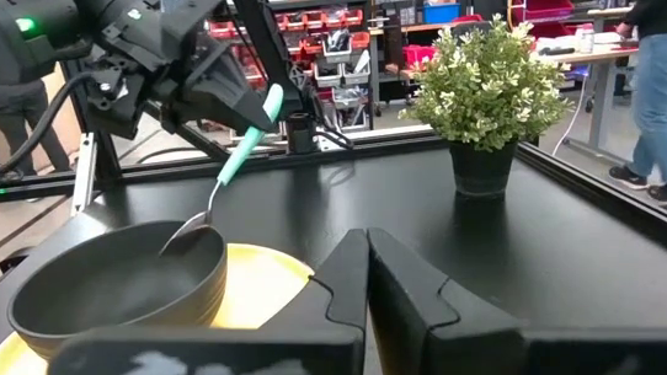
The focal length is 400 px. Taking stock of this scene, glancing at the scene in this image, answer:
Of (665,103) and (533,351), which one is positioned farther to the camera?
(665,103)

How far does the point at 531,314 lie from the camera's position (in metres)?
0.328

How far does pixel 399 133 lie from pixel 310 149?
0.579ft

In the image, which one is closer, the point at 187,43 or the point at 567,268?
the point at 187,43

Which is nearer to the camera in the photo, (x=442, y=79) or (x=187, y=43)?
(x=187, y=43)

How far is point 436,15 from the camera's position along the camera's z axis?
360.1cm

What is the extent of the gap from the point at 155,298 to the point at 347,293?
1.058 feet

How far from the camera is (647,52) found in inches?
73.59

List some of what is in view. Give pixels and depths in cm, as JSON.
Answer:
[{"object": "spoon", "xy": [239, 154], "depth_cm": 34.4}]

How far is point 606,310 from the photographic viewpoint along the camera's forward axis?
0.323 metres

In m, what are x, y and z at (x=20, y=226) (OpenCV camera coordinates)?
(-2.117, 0.265, 2.639)

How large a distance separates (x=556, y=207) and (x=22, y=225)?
3.244m

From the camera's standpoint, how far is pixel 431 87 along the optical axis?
0.480 meters

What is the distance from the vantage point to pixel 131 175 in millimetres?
726

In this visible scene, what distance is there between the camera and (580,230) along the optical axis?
1.421 feet

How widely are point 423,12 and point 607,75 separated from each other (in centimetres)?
162.1

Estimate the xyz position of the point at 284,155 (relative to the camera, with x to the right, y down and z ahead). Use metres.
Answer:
(-0.089, -0.059, 0.728)

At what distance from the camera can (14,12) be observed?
25.2cm
